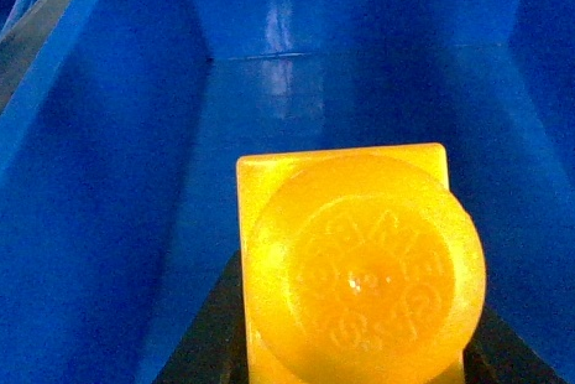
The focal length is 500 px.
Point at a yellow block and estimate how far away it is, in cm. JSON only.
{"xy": [365, 261], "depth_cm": 6.3}
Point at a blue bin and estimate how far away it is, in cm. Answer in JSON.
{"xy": [477, 8], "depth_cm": 46.9}
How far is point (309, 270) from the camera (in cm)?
6.4
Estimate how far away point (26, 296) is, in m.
0.216
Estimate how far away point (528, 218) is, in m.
0.367
